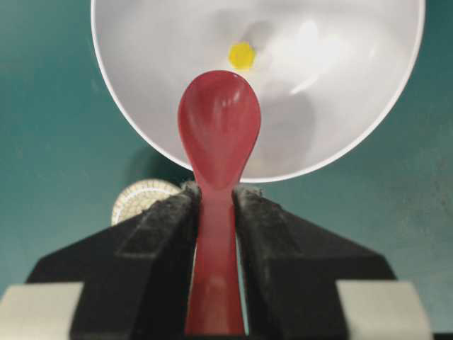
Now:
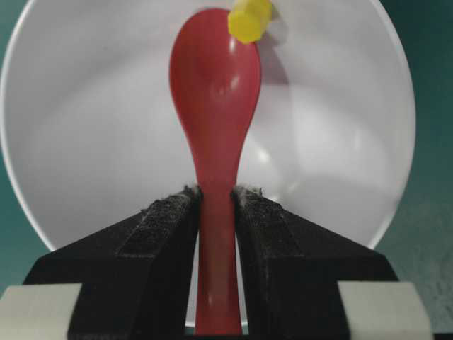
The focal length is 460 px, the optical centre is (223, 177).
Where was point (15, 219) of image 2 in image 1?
[79, 95]
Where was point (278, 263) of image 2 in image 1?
on the gripper
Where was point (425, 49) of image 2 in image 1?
out of view
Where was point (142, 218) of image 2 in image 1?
on the gripper
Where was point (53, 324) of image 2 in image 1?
on the gripper
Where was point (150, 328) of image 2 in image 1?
on the gripper
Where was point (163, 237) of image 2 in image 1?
on the gripper
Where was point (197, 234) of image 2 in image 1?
on the gripper
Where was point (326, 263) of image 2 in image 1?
on the gripper
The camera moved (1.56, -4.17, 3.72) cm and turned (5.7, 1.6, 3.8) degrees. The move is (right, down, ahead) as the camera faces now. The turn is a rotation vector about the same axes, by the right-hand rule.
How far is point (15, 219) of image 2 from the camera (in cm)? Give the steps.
Same point in image 1: (79, 95)
Lens distortion: small
With the camera's turn undone = (79, 95) rotated by (-5.7, -1.6, -3.8) degrees = (63, 151)
Shift in y = 151 - 219 = -68 px
Pixels from centre = 151 - 177 = -26 px
Depth = (focal length * move down - pixels from centre * move ahead) / shift = (460 * (-4.17) - (-26) * 3.72) / (-68) = (-1918.2 - (-96.72)) / (-68) = -1821.48 / (-68) = 26.8 cm
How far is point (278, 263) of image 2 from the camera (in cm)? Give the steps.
Same point in image 1: it moves with the camera, so can't triangulate
Depth ≈ 8.7 cm
